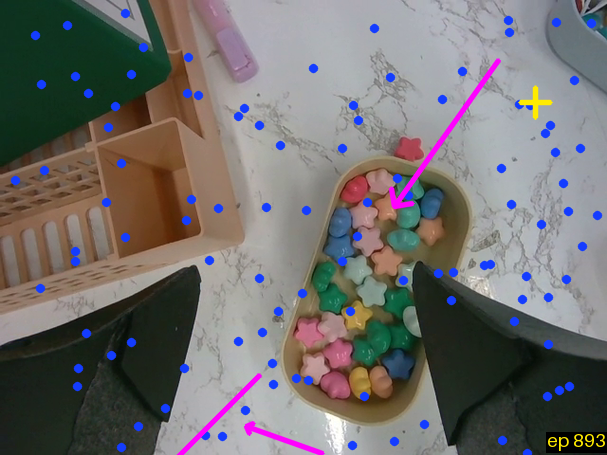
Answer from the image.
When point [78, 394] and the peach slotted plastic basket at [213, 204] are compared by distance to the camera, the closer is point [78, 394].
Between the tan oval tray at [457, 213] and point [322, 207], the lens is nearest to the tan oval tray at [457, 213].
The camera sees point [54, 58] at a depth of 196 millimetres.
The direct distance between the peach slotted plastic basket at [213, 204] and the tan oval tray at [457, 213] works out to 180 millimetres.
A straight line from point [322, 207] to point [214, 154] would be 100 millimetres long.
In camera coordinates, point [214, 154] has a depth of 306 millimetres.
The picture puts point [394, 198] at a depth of 297 millimetres.
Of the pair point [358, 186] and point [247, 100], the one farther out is point [247, 100].
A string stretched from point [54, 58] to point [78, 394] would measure 197 millimetres.
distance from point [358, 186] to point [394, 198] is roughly 31 millimetres
